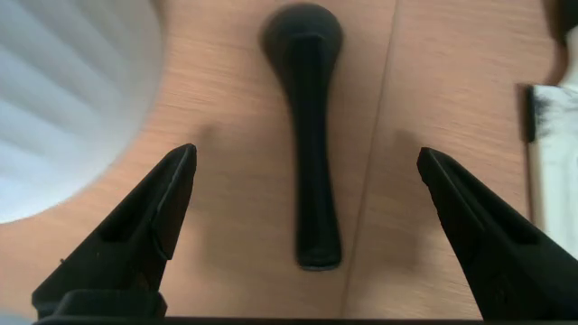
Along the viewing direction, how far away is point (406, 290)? About 0.143 m from the camera.
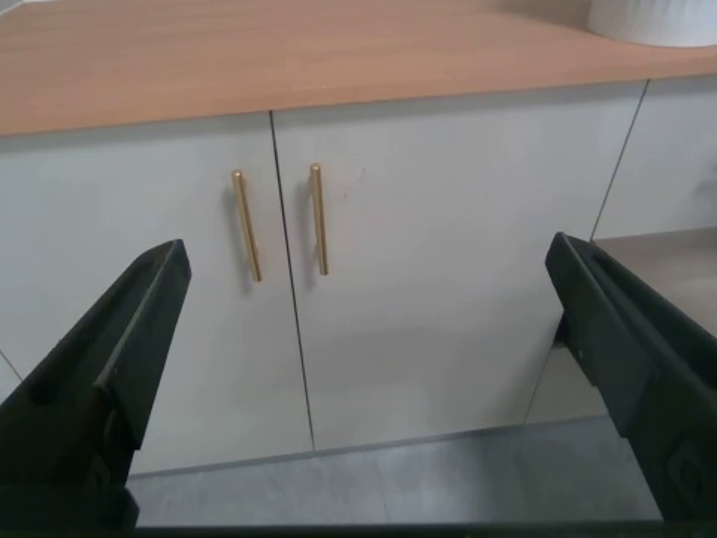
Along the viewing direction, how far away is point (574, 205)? About 0.625 m from the camera.
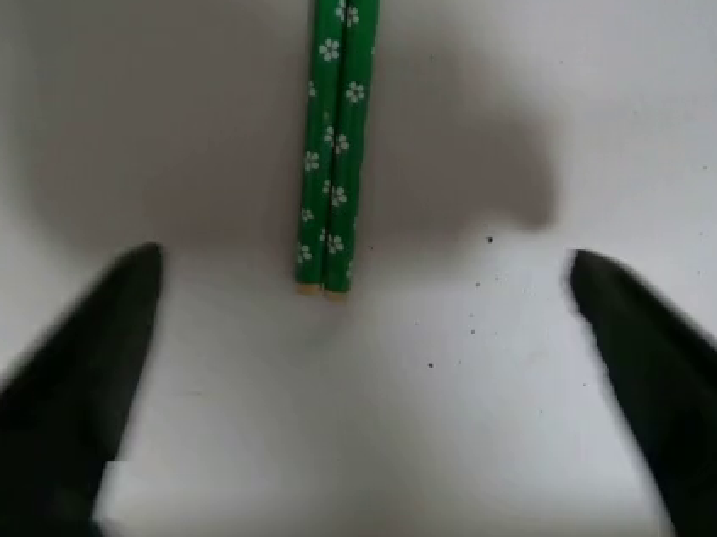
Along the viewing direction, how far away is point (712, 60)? About 0.136 m from the camera.
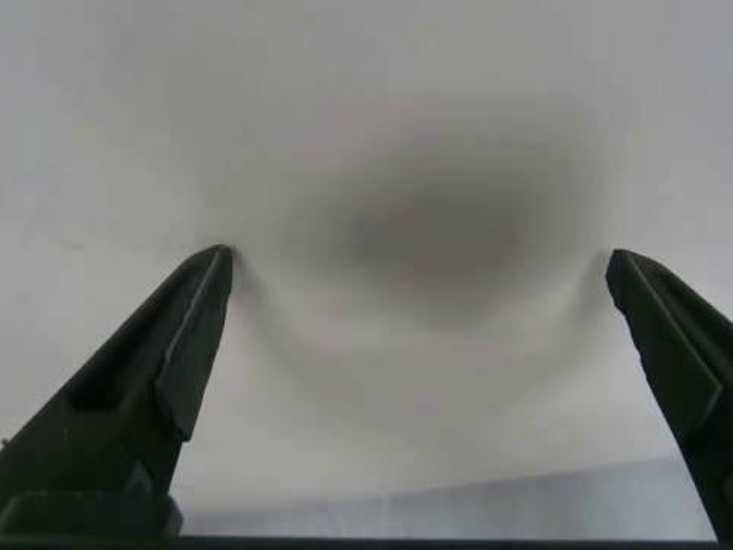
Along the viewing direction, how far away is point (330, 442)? About 0.232 m from the camera.
